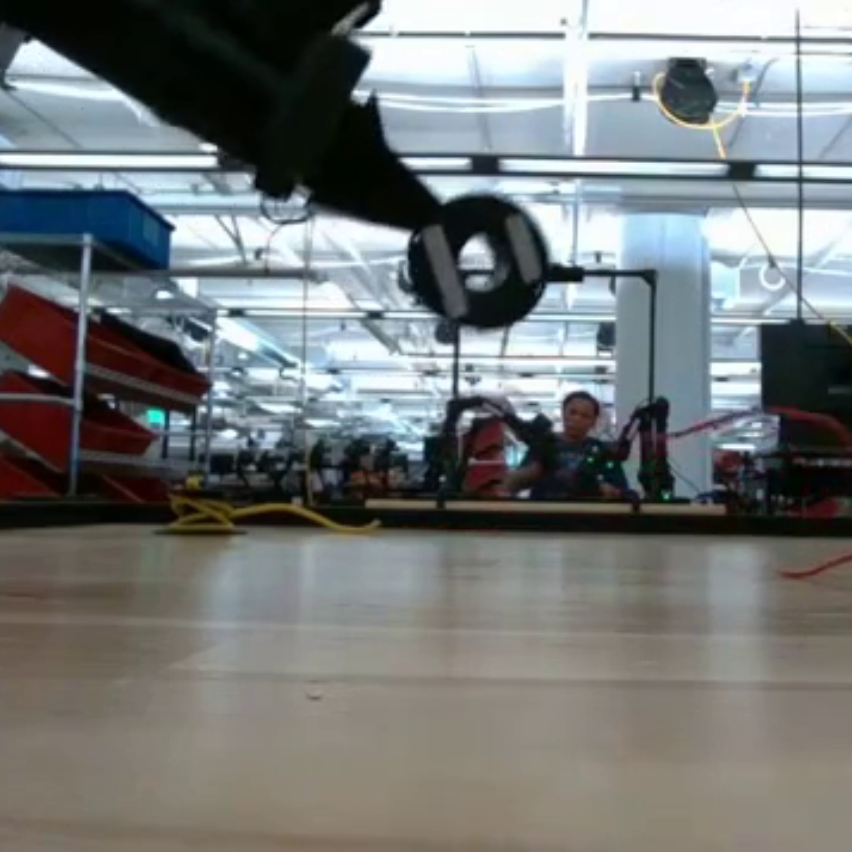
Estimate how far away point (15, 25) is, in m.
0.33
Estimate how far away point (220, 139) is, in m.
0.35
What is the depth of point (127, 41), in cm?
32.2
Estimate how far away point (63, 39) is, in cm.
32.3
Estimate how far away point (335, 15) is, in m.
0.35
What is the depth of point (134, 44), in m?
0.33
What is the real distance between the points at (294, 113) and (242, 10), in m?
0.09
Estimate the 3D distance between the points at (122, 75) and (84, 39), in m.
0.02
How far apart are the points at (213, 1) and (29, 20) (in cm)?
7.3
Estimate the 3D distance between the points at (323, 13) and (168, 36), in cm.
6.6
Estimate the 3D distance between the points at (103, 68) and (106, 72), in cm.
0.3
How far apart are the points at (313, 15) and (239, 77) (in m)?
0.04
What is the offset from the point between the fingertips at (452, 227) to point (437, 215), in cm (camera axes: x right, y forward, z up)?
-0.6, -1.0, 0.4
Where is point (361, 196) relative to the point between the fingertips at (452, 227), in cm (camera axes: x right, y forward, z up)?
-3.9, -3.5, 0.6
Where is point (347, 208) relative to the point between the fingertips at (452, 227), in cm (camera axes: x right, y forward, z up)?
-4.5, -3.8, 0.0
